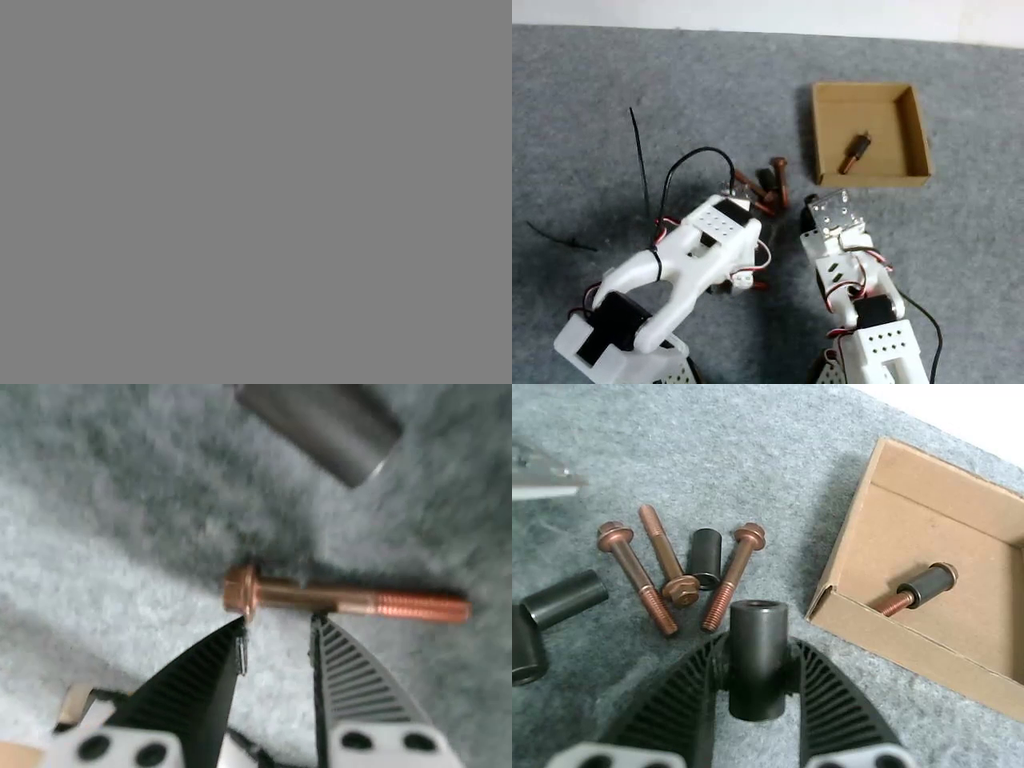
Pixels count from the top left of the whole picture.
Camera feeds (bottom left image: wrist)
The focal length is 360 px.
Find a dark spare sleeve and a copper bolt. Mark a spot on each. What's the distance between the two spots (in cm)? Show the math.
Dark spare sleeve: at (320, 420), depth ≈ 7.8 cm
Copper bolt: at (336, 601), depth ≈ 11.8 cm
Gap in the image plane ≈ 4.3 cm
Depth gap = 11.8 - 7.8 = 4.0 cm
Straight-line distance = √(gap in the image plane² + depth gap²) = √(4.3² + 4.0²) = 5.9 cm
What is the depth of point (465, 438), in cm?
8.5
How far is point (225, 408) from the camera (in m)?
0.094
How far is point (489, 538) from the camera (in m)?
0.098
